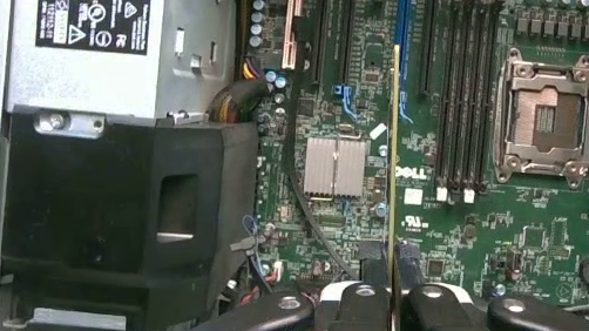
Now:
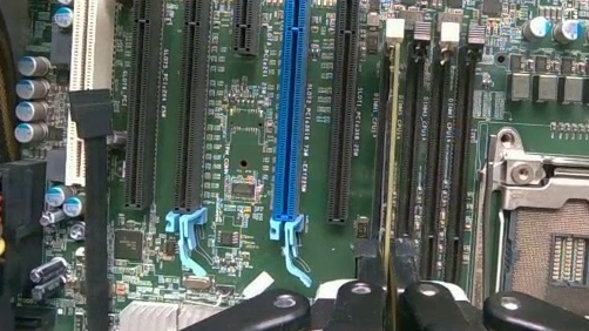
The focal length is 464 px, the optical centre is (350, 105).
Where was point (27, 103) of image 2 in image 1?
[257, 25]
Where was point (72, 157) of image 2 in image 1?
[285, 53]
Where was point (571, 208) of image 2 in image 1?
[547, 90]
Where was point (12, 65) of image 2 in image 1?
[250, 3]
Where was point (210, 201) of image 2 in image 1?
[353, 83]
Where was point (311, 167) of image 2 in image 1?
[409, 66]
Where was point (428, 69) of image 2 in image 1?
[474, 15]
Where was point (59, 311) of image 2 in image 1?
[264, 144]
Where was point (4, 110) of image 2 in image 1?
[244, 28]
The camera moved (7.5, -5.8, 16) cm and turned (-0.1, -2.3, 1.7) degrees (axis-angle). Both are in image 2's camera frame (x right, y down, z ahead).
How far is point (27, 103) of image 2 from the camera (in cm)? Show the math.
Match in image 1: (257, 25)
Lens distortion: small
With the camera's turn undone = (257, 25) rotated by (0.1, 2.3, -1.7) degrees = (274, 27)
Shift in x = 274 - 27 = 247 px
Pixels from centre = 274 - 350 = -76 px
Depth = (focal length · move right - pixels from centre · move ahead) / shift = (464 · 7.5 - (-76) · 16) / 247 = (3480 - (-1216)) / 247 = 4696 / 247 = 19.0 cm
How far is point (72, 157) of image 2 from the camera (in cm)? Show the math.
Match in image 1: (285, 53)
Lens distortion: small
With the camera's turn undone = (285, 53) rotated by (0.1, 2.3, -1.7) degrees = (302, 54)
Shift in x = 302 - 72 = 230 px
Pixels from centre = 302 - 350 = -48 px
Depth = (focal length · move right - pixels from centre · move ahead) / shift = (464 · 7.5 - (-48) · 16) / 230 = (3480 - (-768)) / 230 = 4248 / 230 = 18.5 cm
